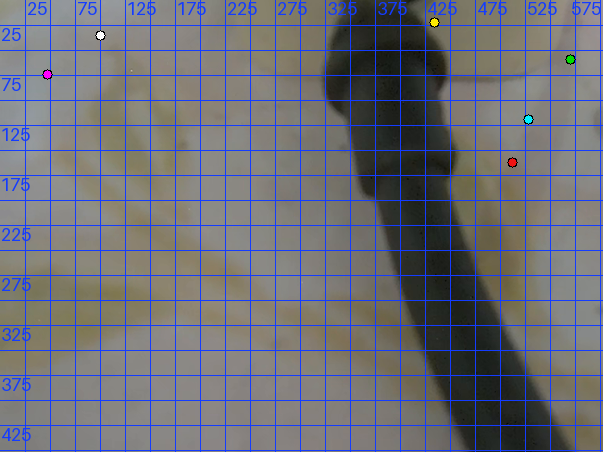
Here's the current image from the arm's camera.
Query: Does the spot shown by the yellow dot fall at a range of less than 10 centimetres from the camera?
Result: Yes.
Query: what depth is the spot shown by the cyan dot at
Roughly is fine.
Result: 6 centimetres.
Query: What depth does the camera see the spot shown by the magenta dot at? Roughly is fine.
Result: 8 centimetres.
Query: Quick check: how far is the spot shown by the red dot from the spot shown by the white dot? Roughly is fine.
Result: 6 centimetres.
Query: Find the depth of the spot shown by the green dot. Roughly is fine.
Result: 7 centimetres.
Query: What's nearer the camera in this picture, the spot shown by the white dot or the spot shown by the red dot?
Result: The spot shown by the red dot.
